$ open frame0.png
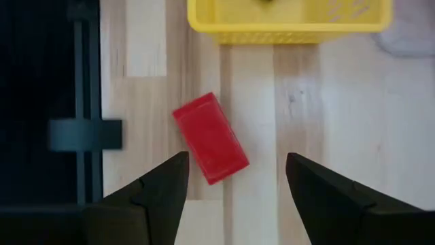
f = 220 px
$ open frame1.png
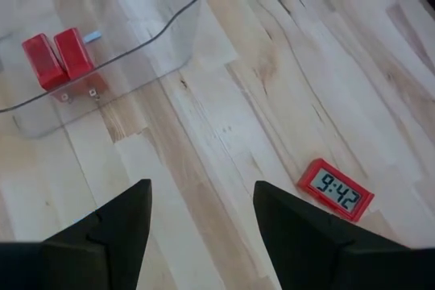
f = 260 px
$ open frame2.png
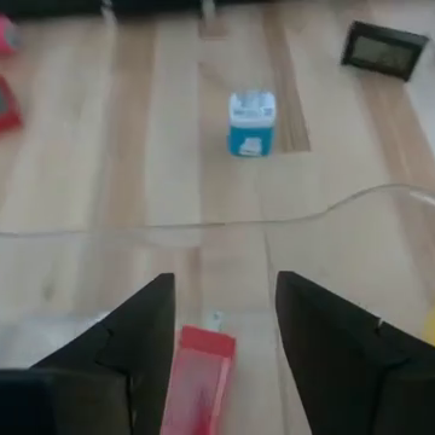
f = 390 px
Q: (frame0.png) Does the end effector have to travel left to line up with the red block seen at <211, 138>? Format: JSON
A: {"answer": true}
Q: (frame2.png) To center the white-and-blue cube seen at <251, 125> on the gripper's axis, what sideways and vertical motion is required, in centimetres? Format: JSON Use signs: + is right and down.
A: {"right_cm": 3.1, "down_cm": -2.4}
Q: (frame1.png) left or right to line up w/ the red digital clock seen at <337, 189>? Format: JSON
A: {"answer": "right"}
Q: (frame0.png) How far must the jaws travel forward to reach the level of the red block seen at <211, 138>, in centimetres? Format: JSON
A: {"answer_cm": 5.3}
